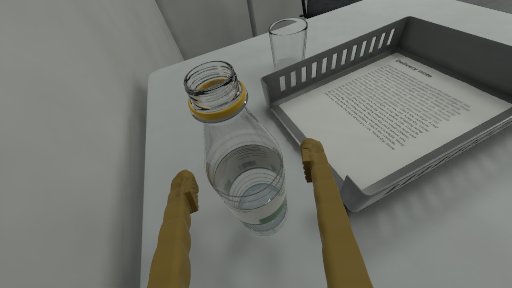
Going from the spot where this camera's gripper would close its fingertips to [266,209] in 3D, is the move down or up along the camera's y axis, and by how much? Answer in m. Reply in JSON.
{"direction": "down", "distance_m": 0.036}

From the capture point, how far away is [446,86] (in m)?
0.332

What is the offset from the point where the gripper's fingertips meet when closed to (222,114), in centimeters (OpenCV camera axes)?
(-0.9, -3.5, -8.1)

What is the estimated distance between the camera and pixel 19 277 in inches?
6.18

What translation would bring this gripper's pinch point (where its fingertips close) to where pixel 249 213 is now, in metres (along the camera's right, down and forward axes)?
(0.001, 0.039, -0.013)

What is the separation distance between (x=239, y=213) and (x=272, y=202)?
32 mm

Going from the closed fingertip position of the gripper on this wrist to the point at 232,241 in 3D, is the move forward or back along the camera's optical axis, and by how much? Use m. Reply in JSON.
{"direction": "forward", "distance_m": 0.070}

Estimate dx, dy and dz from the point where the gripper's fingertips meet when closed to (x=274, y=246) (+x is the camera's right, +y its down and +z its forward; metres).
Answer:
(0.030, 0.106, 0.058)

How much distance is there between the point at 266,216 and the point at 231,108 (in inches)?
4.70

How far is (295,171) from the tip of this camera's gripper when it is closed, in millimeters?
135

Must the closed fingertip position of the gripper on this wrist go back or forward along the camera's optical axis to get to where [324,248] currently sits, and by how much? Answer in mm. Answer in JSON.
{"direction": "back", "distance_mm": 106}

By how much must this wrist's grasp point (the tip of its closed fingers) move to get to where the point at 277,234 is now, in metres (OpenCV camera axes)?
(0.034, 0.095, 0.066)

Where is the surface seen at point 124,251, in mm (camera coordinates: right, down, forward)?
(-191, 156, 272)

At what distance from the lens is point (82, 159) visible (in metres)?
0.262

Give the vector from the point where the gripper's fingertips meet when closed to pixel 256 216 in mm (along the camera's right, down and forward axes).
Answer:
(7, 44, -6)

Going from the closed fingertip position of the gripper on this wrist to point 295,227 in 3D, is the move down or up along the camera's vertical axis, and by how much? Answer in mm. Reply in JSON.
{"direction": "down", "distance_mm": 87}

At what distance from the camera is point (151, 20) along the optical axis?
3.538ft

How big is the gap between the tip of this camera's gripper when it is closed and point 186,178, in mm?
54

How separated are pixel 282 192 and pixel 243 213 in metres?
0.038

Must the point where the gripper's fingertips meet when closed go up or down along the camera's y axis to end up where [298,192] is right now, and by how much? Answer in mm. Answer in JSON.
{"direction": "down", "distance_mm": 49}
